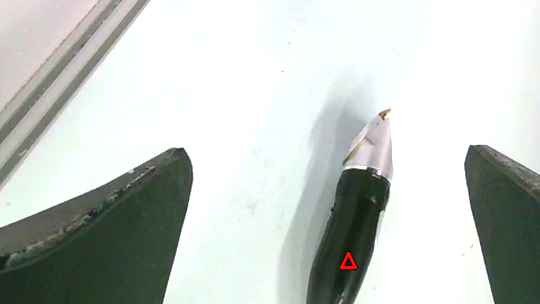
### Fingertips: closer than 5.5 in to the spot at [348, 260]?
no

